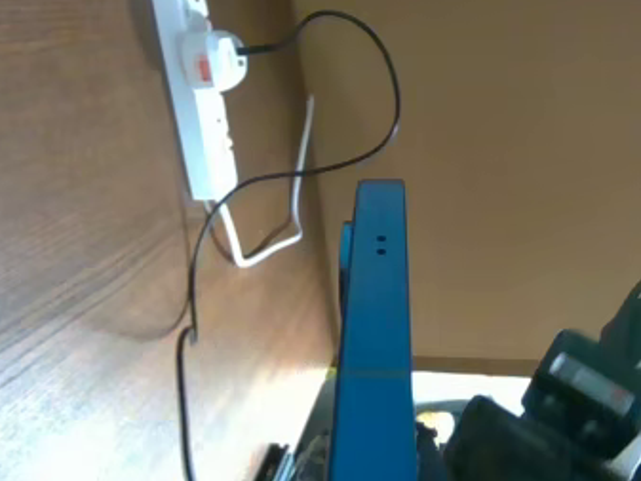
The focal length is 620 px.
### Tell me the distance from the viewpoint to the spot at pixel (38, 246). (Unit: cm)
40.7 cm from the camera.

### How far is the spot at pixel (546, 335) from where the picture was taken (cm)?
It's 95.8 cm away.

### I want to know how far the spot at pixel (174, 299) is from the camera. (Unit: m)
Estimated at 0.560 m.

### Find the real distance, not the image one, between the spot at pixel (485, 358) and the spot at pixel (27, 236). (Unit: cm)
78.0 cm

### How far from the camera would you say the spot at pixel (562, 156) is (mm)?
Around 859 mm.

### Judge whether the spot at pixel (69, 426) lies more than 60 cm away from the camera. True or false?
False.

